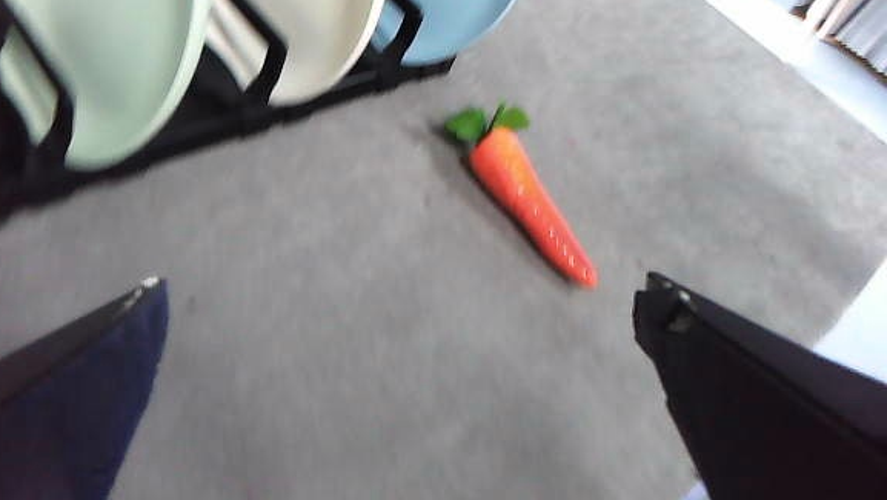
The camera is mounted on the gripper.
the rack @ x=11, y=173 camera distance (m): 0.403
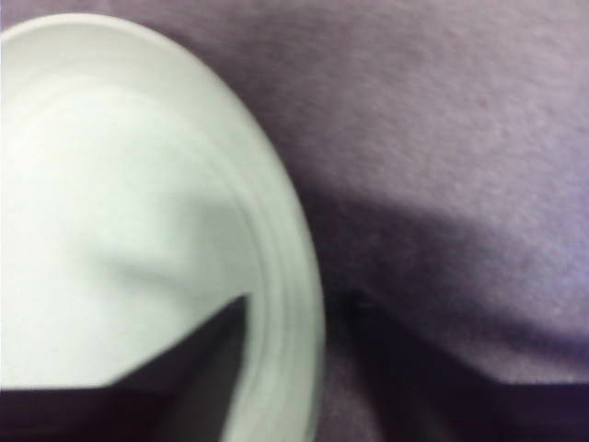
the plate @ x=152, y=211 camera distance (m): 0.157
